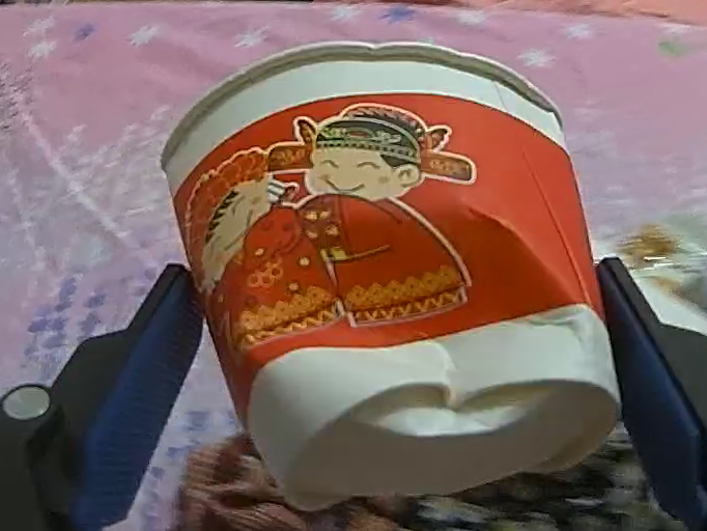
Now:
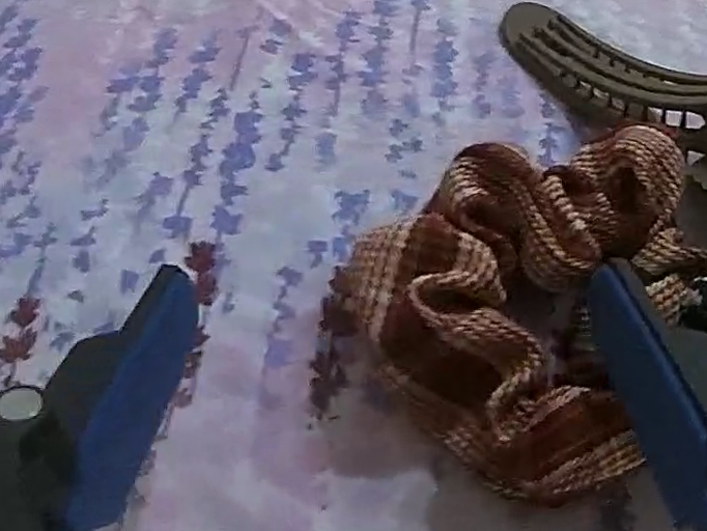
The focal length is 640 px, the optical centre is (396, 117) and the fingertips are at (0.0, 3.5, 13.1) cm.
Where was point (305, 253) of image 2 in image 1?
[166, 456]
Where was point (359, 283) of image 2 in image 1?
[186, 485]
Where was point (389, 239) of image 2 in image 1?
[202, 456]
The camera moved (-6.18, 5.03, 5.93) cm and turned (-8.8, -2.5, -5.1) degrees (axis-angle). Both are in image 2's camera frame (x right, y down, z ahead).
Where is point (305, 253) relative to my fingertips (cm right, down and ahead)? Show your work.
Same point in image 1: (166, 456)
Lens distortion: too large to triangulate
Estimated depth ≈ 16.2 cm
Right of the camera = (x - centre x) * depth / focal length = (305 - 396) * 16.2 / 640 = -2.3 cm
Down from the camera = (y - centre y) * depth / focal length = (253 - 117) * 16.2 / 640 = 3.4 cm
From the fingertips = (right, down, depth) - fingertips = (-2.3, 3.4, 16.2) - (0.0, 3.5, 13.1) = (-2.3, -0.1, 3.1) cm
Between the fingers? no
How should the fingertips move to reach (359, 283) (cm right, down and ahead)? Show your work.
Same point in image 1: (186, 485)
Lens distortion: too large to triangulate
Estimated depth ≈ 13.8 cm
Right of the camera = (x - centre x) * depth / focal length = (359 - 396) * 13.8 / 640 = -0.8 cm
Down from the camera = (y - centre y) * depth / focal length = (283 - 117) * 13.8 / 640 = 3.6 cm
From the fingertips = (right, down, depth) - fingertips = (-0.8, 3.6, 13.8) - (0.0, 3.5, 13.1) = (-0.8, 0.1, 0.7) cm
Between the fingers? maybe
